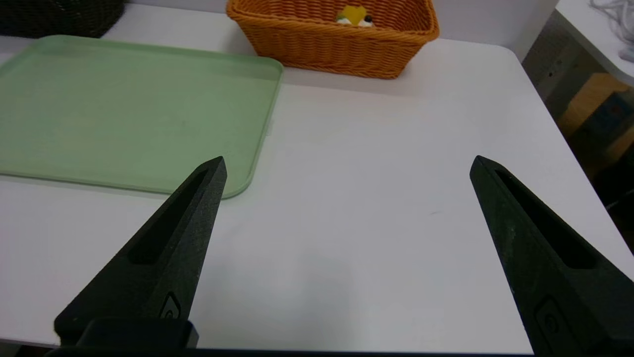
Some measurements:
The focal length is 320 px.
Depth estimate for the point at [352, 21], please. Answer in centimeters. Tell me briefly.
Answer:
The point at [352, 21] is at a depth of 48.8 centimeters.
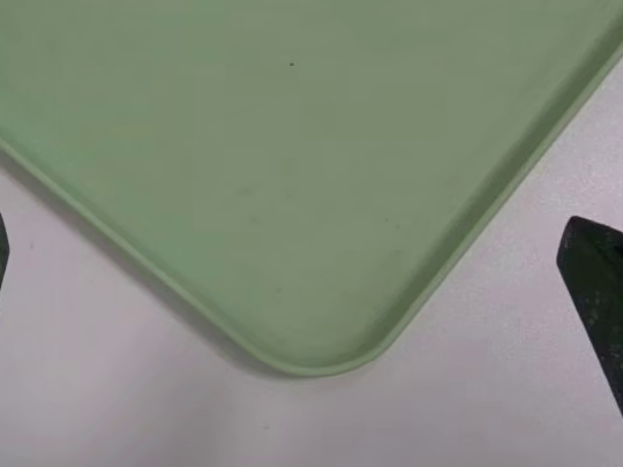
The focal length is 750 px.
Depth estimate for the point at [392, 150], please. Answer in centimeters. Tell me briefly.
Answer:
The point at [392, 150] is at a depth of 26.8 centimeters.
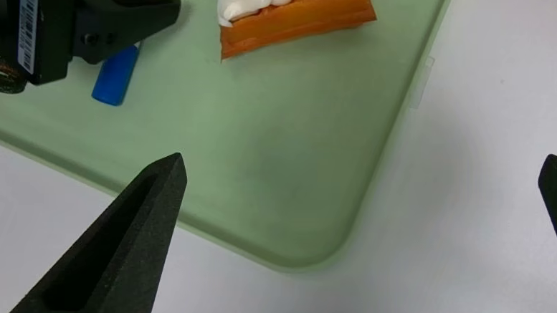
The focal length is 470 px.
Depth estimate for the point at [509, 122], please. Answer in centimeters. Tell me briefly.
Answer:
The point at [509, 122] is at a depth of 23.8 centimeters.
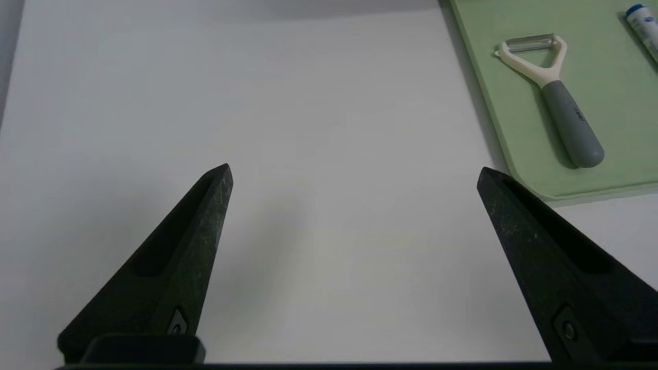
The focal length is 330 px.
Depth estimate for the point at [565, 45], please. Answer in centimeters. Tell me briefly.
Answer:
The point at [565, 45] is at a depth of 32.3 centimeters.
